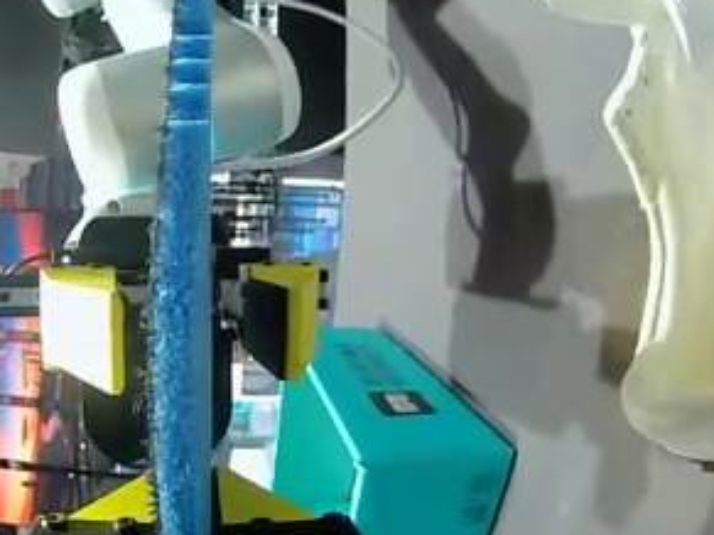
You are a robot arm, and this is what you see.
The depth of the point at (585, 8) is 149 mm.
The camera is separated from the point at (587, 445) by 328 mm.
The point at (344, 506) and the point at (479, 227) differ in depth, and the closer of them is the point at (479, 227).
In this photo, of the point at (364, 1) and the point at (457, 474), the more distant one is the point at (364, 1).
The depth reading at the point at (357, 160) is 895 mm.
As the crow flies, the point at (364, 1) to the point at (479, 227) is 536 mm.
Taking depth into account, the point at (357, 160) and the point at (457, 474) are 615 mm apart.
